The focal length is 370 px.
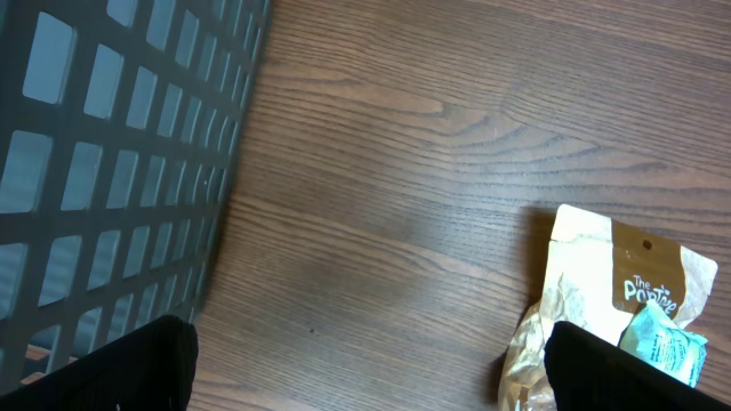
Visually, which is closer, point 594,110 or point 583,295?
point 583,295

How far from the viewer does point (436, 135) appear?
311mm

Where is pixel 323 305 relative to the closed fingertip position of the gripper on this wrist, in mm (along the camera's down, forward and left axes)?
(51, 225, 36)

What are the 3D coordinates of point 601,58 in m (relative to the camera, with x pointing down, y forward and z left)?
(-0.121, 0.300, -0.192)

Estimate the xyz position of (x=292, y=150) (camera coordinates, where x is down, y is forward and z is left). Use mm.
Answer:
(-49, 319, 63)

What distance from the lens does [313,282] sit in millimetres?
320

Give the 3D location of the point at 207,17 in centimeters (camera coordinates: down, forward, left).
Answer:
(-10.6, 20.5, 8.9)

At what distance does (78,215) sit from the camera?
5.55 inches

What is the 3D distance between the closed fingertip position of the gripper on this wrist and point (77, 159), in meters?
0.124

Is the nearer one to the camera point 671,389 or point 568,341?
point 671,389

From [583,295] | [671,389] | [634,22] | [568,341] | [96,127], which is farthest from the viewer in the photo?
[634,22]

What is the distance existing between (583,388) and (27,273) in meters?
0.170

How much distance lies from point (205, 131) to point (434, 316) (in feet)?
0.746

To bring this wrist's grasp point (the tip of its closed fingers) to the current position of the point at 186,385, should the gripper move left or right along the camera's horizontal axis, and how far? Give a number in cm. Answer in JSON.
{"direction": "left", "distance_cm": 4.6}

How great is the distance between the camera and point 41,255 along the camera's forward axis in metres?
0.128

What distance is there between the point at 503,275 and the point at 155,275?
0.837 feet

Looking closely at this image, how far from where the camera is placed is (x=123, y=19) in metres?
0.142

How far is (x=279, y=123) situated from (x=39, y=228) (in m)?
0.213

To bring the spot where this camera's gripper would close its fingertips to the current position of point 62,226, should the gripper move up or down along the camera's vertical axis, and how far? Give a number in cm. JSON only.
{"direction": "up", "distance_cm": 2.6}

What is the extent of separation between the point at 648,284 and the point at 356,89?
26.3 centimetres

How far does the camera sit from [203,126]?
233 millimetres

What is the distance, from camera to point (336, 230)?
1.043 ft

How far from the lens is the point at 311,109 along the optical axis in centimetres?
31.8

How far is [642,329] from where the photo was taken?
0.242 metres

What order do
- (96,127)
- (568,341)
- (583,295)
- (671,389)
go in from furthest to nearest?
1. (583,295)
2. (96,127)
3. (568,341)
4. (671,389)

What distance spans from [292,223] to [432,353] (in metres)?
0.163

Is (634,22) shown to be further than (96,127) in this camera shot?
Yes
